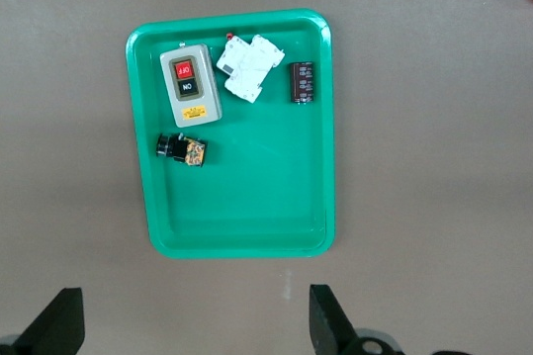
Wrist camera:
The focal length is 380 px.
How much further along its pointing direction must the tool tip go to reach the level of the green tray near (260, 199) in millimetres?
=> Along the gripper's pointing direction, the green tray lies ahead of the fingertips by 385 mm.
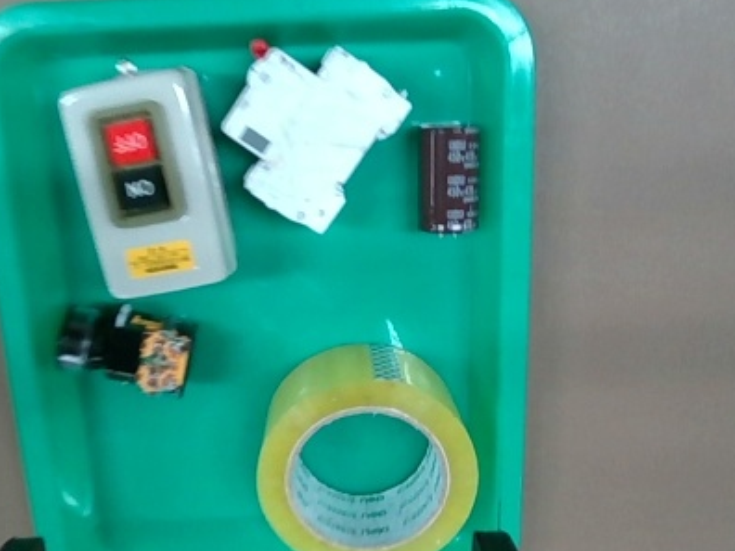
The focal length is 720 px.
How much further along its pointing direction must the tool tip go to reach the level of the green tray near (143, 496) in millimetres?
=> Along the gripper's pointing direction, the green tray lies ahead of the fingertips by 242 mm.
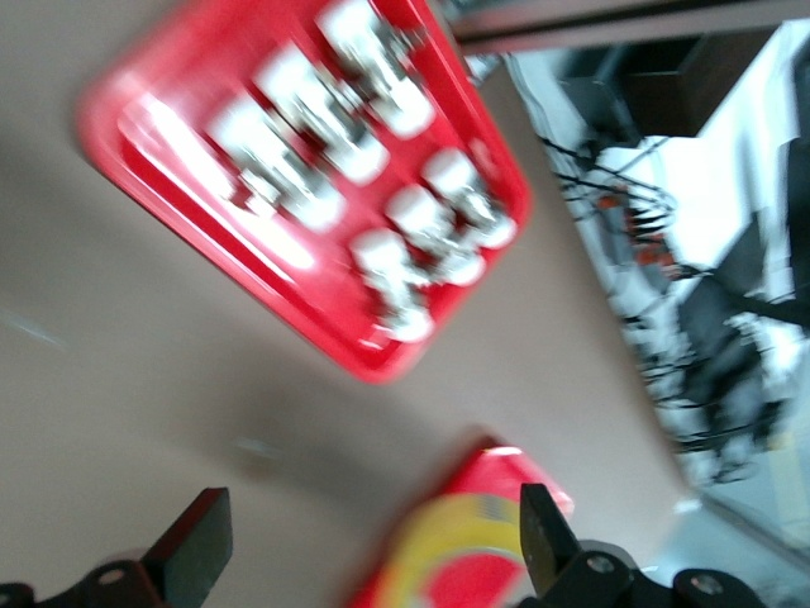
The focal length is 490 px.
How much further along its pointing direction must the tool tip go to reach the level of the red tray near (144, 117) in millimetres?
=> Along the gripper's pointing direction, the red tray near (144, 117) lies ahead of the fingertips by 182 mm.
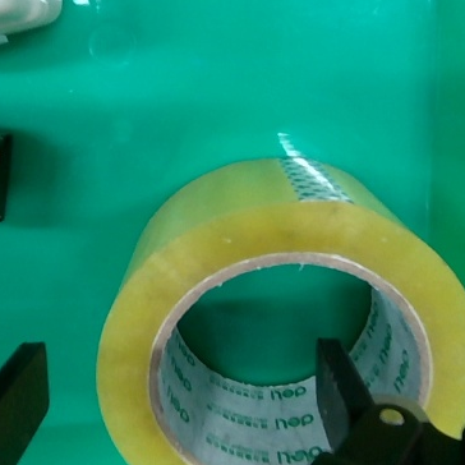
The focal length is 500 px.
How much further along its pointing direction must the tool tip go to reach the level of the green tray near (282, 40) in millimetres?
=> Along the gripper's pointing direction, the green tray lies ahead of the fingertips by 7 mm.
